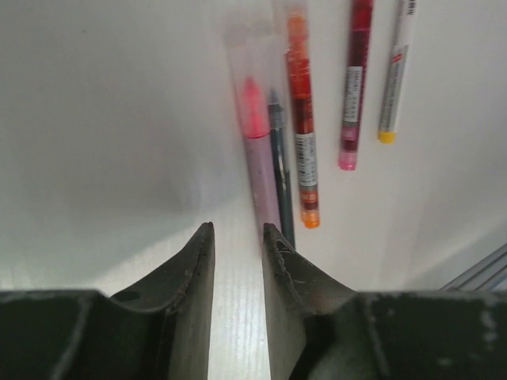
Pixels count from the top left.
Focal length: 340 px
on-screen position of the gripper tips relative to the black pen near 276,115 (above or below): below
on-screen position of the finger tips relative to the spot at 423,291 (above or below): above
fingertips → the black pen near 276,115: 59 mm
